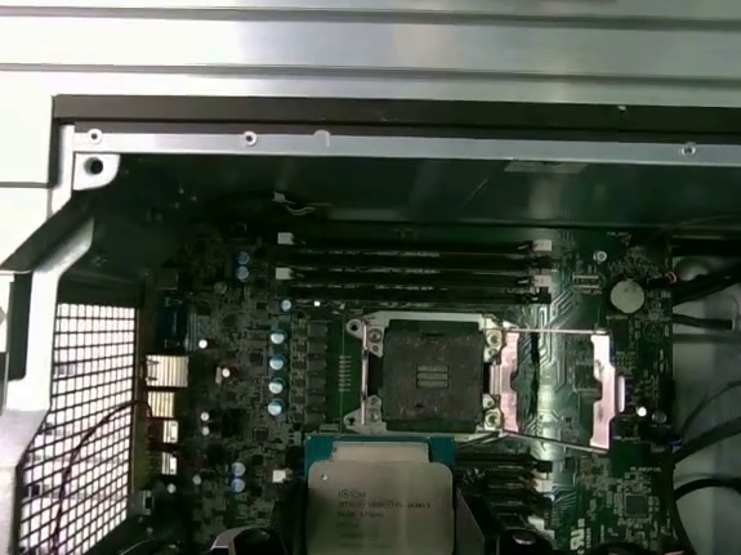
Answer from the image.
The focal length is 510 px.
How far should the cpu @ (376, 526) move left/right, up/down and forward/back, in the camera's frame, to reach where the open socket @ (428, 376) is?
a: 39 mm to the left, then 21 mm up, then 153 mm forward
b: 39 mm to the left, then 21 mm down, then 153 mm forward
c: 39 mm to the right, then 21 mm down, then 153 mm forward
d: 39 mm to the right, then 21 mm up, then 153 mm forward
d
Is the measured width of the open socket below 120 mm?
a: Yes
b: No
a
